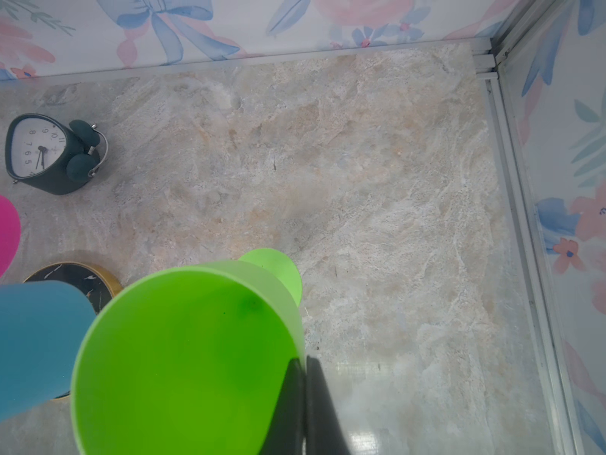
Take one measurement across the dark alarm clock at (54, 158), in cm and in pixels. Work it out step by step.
Physical size ≈ 8.8 cm
Endpoints: (50, 193), (60, 123)
Apparent size = √((60 − 50)² + (193 − 123)²) = 71 px
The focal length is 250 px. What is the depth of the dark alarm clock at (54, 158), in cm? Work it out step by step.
Depth = focal length × physical size / apparent size = 250 × 8.8 / 71 = 31.0 cm
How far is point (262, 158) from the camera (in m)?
0.367
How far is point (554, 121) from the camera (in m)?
0.349
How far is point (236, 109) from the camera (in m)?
0.380
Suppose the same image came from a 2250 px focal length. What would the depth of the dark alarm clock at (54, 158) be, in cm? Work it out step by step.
Depth = focal length × physical size / apparent size = 2250 × 8.8 / 71 = 278.9 cm
